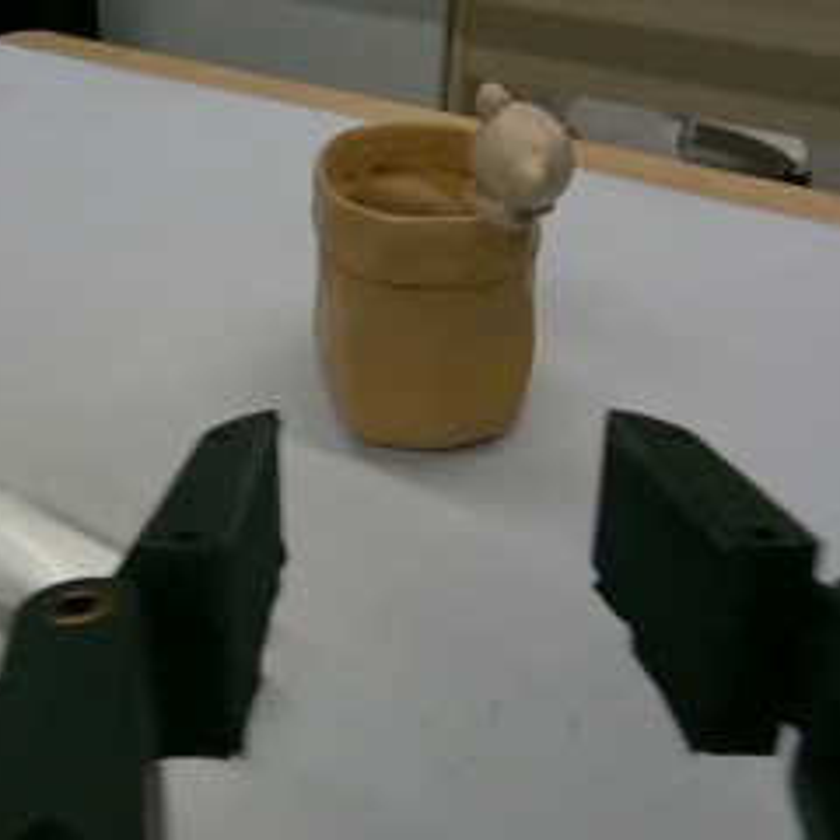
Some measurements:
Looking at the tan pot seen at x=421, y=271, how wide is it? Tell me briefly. That'd be about 0.060 m.
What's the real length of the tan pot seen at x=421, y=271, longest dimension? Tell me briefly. It comes to about 0.105 m.
